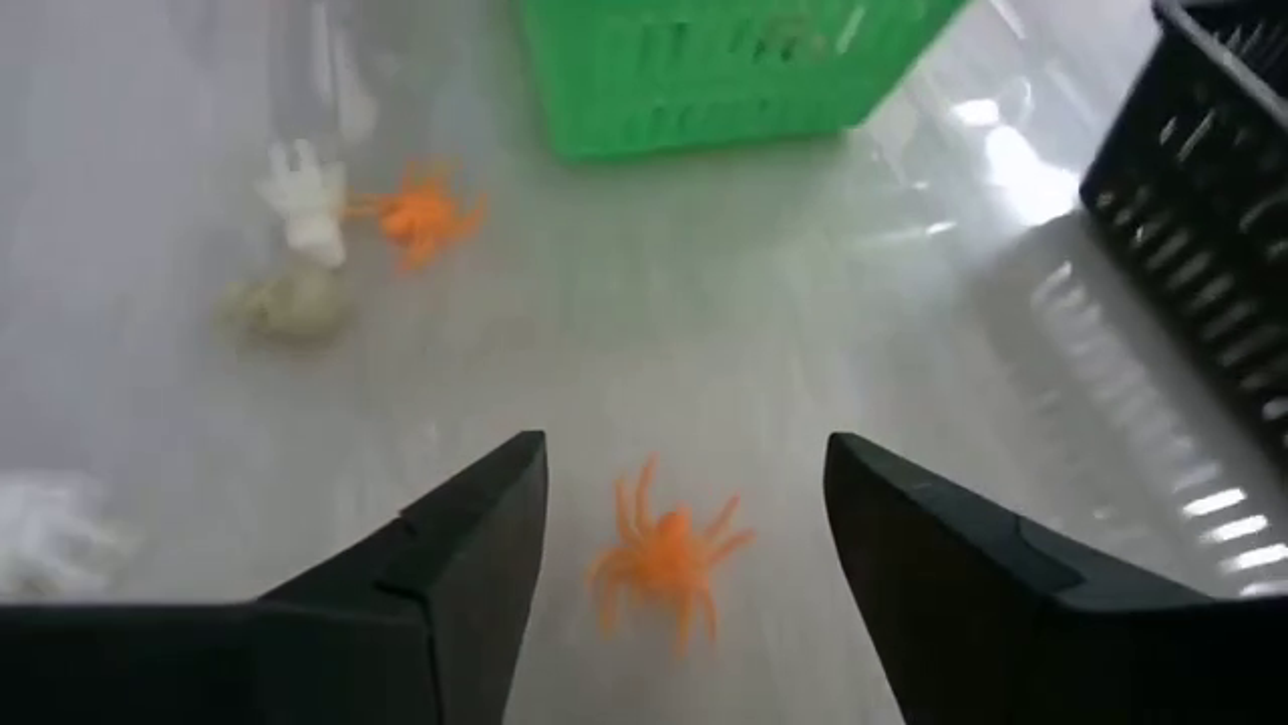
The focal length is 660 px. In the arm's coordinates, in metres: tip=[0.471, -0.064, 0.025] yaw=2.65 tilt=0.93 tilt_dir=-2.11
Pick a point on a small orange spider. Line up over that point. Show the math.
Small orange spider: pixel (665, 560)
Spot straight below the gripper: (684, 518)
Gap right in the image ≈ -0.004 m
Gap up in the image ≈ -0.008 m
Image right, in the arm's axes = (cos(yaw), sin(yaw)) = (cos(2.65), sin(2.65)) = (-0.882, 0.472)
Image up, in the arm's axes = (-sin(yaw), cos(yaw)) = (-0.472, -0.882)
Move = gap right * image right + gap up * image up = -0.004 * (-0.882, 0.472) + (-0.008) * (-0.472, -0.882) = (0.007, 0.005) m
Target = tip + move = (0.471, -0.064) + (0.007, 0.005) = (0.478, -0.059) m
Distance to move = sqrt(0.007^2 + 0.005^2) = 0.009 m
Lined up before the move (within 0.02 m)? 0.009 < 0.02, so yes
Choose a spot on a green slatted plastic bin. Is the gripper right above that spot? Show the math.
Green slatted plastic bin: pixel (669, 73)
Spot straight below the gripper: (684, 518)
Gap right in the image ≈ -0.005 m
Gap up in the image ≈ 0.089 m
Image right, in the arm's axes = (cos(yaw), sin(yaw)) = (cos(2.65), sin(2.65)) = (-0.882, 0.472)
Image up, in the arm's axes = (-sin(yaw), cos(yaw)) = (-0.472, -0.882)
Move = gap right * image right + gap up * image up = -0.005 * (-0.882, 0.472) + 0.089 * (-0.472, -0.882) = (-0.038, -0.081) m
Target = tip + move = (0.471, -0.064) + (-0.038, -0.081) = (0.433, -0.145) m
Distance to move = sqrt((-0.038)^2 + (-0.081)^2) = 0.089 m
Lined up (within 0.02 m)? 0.089 >= 0.02, so no
